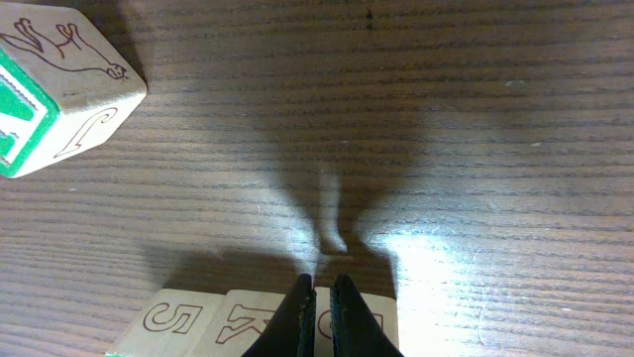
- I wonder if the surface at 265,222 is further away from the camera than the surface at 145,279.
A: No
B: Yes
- A
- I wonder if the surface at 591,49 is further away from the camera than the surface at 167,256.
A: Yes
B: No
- B
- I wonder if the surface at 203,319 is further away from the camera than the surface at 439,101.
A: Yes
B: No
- A
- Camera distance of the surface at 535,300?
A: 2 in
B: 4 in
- B
